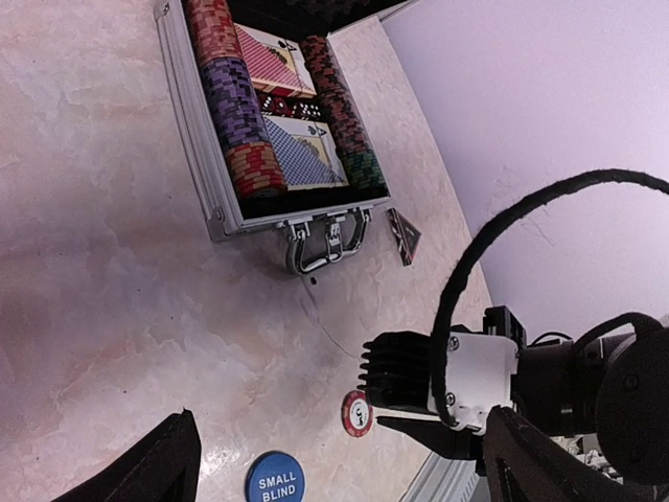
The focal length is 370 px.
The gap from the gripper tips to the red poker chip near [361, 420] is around 0.215 m.
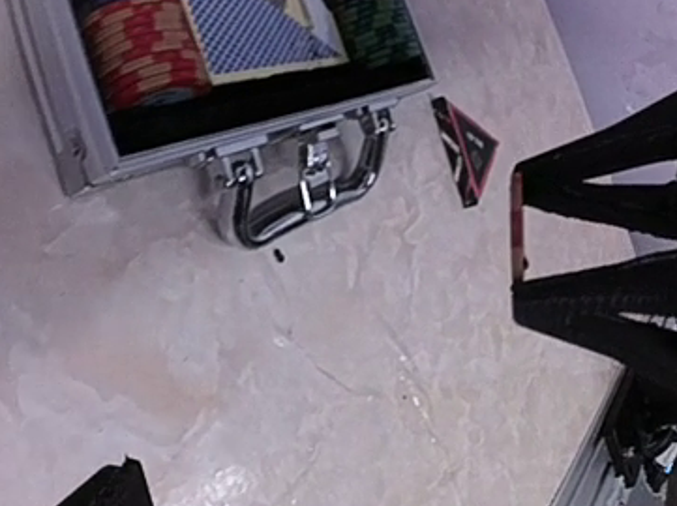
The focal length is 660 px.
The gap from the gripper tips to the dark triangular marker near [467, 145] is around 0.322 m.
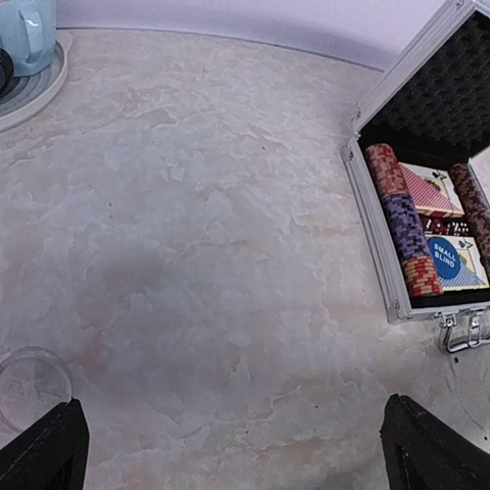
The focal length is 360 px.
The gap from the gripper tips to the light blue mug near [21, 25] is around 0.374 m.
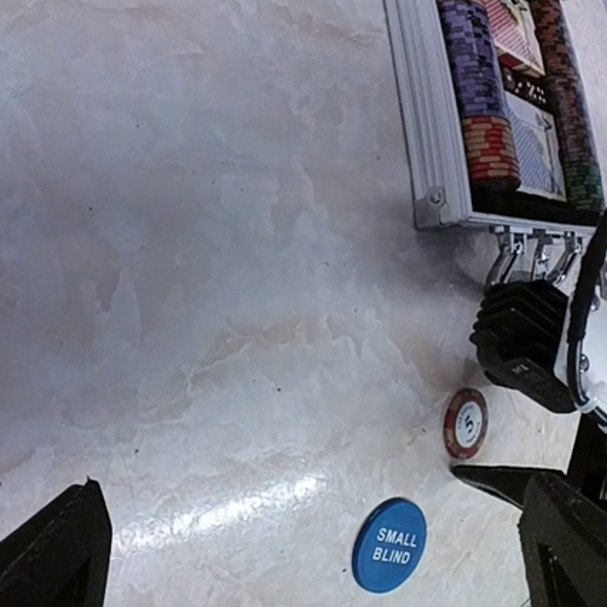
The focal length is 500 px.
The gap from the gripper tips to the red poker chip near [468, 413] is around 0.191 m.
